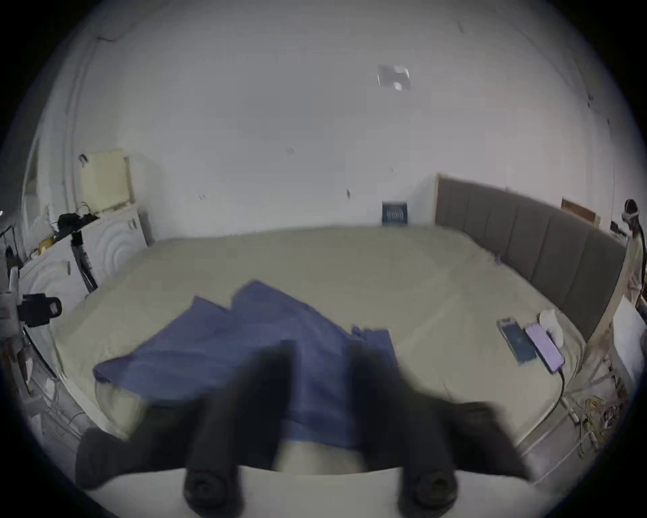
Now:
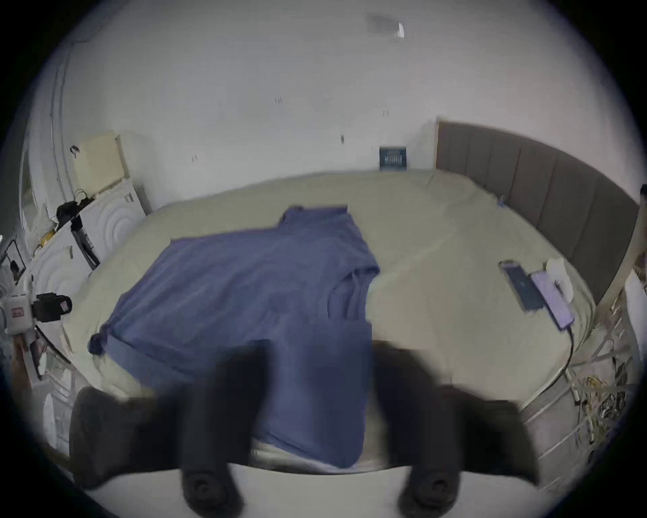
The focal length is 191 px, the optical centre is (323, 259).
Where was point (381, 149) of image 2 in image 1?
[384, 204]
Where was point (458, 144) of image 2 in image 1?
[456, 200]
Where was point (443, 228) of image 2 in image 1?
[446, 292]
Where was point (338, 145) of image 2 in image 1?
[342, 199]
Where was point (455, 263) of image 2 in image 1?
[458, 326]
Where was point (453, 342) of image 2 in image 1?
[458, 396]
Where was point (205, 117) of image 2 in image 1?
[217, 156]
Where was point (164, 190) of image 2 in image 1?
[168, 223]
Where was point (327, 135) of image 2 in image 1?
[333, 189]
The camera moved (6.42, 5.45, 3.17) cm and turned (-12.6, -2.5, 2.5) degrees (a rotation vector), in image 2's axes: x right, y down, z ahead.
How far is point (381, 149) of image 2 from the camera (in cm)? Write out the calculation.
In image 1: (384, 204)
Lens distortion: too large to triangulate
Depth by eye ~ 101.2 cm
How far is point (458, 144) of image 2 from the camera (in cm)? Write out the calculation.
In image 1: (456, 200)
Lens distortion: too large to triangulate
Depth by eye ~ 69.1 cm
